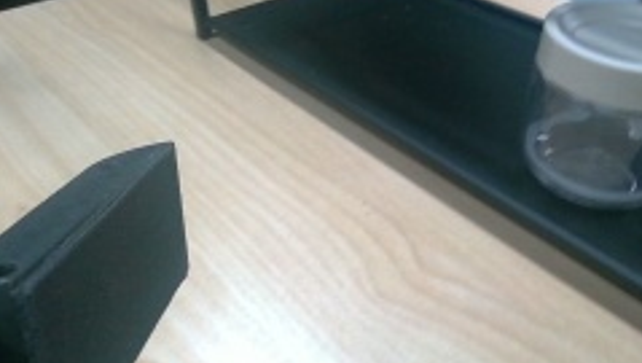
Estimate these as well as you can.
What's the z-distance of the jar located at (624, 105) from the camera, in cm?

about 22.7 cm

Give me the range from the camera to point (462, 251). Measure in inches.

about 11.1 in

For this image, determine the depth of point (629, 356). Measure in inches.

about 9.1 in

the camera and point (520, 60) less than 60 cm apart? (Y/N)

Y

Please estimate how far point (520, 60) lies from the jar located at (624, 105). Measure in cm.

about 18.1 cm

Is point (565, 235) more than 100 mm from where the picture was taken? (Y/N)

Y

